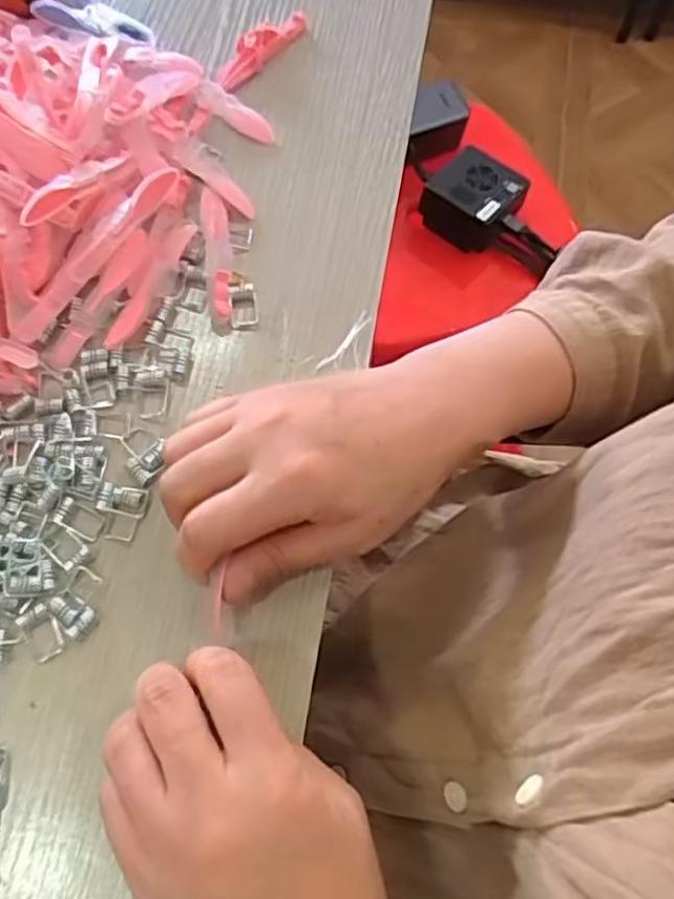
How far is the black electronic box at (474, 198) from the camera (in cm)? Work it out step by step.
Edges: (497, 160), (444, 239)
Physical size: about 9.5 cm
Size in the image = sqrt((497 - 444)^2 + (239 - 160)^2) = 95 px
Focal length: about 700 px
Depth = focal length * physical size / size in the image = 700 * 9.5 / 95 = 70.0 cm
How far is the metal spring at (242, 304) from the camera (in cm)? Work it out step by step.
Edges: (241, 283), (245, 331)
Physical size: about 2.4 cm
Size in the image = sqrt((245 - 241)^2 + (331 - 283)^2) = 48 px
Depth = focal length * physical size / size in the image = 700 * 2.4 / 48 = 35.0 cm
